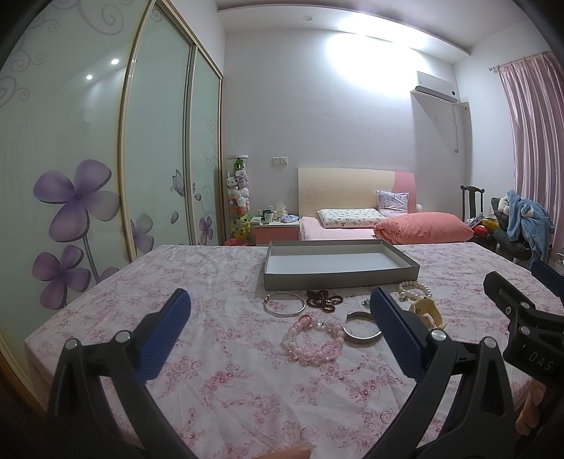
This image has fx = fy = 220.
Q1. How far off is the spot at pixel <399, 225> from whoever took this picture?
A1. 1.31 meters

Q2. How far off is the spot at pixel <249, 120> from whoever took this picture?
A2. 2.28 meters

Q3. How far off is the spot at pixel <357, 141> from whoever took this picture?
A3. 2.29 meters

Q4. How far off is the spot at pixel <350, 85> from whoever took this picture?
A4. 2.13 meters

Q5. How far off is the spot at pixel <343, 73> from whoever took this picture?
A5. 2.09 meters

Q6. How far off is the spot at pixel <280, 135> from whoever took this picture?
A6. 2.31 meters

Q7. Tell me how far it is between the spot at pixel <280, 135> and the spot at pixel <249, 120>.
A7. 0.42 meters

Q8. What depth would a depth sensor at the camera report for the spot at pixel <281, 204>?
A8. 2.44 meters

